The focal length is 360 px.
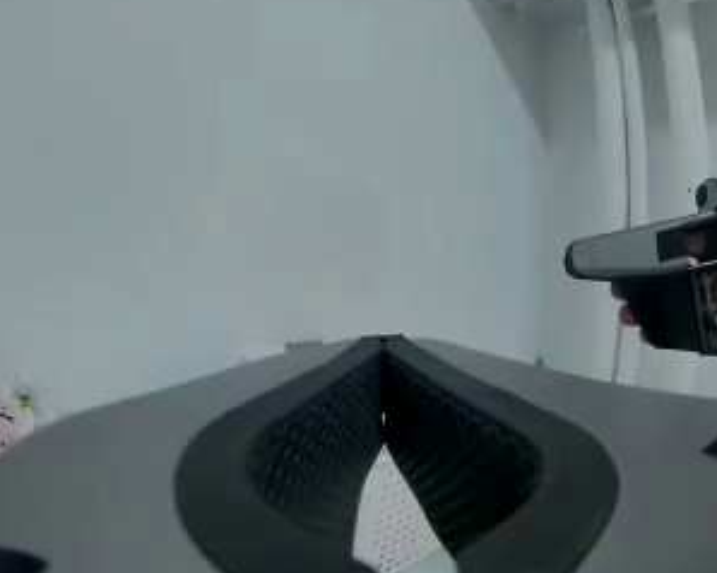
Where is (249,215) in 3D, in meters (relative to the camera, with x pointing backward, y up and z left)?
(-0.640, 0.121, 0.199)

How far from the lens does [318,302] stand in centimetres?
75.8

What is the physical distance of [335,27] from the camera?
656mm

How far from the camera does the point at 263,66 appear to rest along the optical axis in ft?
1.940

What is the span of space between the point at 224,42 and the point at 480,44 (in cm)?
84.1

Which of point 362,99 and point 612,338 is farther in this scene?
point 612,338

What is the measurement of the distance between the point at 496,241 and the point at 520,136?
1.358 ft

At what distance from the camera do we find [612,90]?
810mm

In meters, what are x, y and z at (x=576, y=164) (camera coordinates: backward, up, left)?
(-1.198, 0.420, -0.842)

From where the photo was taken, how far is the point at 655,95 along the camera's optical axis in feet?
2.532

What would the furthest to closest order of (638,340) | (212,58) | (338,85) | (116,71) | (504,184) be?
(504,184), (638,340), (338,85), (212,58), (116,71)

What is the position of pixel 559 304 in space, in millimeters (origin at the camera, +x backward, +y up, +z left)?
(-1308, -104, -753)

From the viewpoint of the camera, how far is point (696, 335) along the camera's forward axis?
206 mm

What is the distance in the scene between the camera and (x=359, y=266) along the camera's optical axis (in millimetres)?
803

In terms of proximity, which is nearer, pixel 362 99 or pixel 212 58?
pixel 212 58

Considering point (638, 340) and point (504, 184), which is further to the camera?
point (504, 184)

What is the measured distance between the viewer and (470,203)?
1.006m

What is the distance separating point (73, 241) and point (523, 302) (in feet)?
4.183

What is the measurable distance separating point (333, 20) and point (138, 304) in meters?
0.688

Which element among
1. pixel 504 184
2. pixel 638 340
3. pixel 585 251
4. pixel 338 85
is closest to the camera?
pixel 585 251

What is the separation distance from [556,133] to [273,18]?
3.917 feet

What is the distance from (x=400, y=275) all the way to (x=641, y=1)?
3.843 ft

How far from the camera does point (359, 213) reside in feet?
2.568
